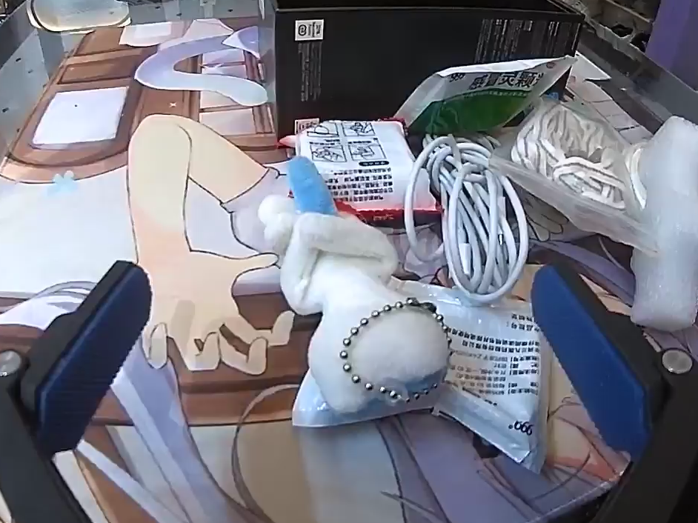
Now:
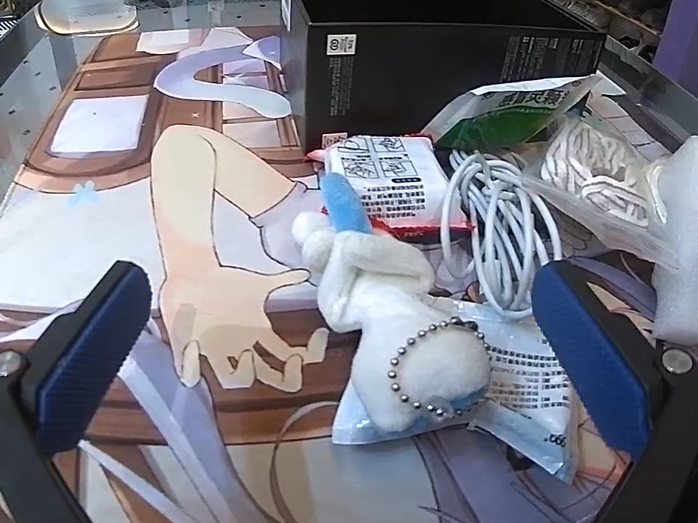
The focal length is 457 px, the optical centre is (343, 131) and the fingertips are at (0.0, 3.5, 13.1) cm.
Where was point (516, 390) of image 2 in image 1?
[483, 376]
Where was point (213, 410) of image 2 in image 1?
[178, 391]
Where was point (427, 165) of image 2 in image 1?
[396, 149]
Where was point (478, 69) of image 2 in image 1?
[450, 52]
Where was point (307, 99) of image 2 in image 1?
[278, 85]
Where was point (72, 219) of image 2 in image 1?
[51, 208]
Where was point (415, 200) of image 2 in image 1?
[382, 183]
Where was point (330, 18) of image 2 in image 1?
[298, 4]
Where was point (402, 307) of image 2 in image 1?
[361, 289]
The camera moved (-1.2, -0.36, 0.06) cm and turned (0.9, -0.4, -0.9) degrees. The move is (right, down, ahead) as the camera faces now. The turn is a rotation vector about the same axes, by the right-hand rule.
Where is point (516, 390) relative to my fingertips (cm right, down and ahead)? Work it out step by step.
In image 1: (483, 376)
Lens distortion: too large to triangulate
Depth ≈ 12.3 cm
Right of the camera ≈ 5.6 cm
Down from the camera ≈ 8.4 cm
From the fingertips = (right, down, depth) − fingertips = (5.6, 8.4, 12.3) − (0.0, 3.5, 13.1) = (5.6, 4.9, -0.8) cm
Would closing now pinch that exact spot? no
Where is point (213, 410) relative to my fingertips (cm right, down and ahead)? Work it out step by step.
In image 1: (178, 391)
Lens distortion: too large to triangulate
Depth ≈ 12.0 cm
Right of the camera ≈ -4.1 cm
Down from the camera ≈ 8.7 cm
From the fingertips = (right, down, depth) − fingertips = (-4.1, 8.7, 12.0) − (0.0, 3.5, 13.1) = (-4.1, 5.2, -1.1) cm
Would closing now pinch that exact spot? no
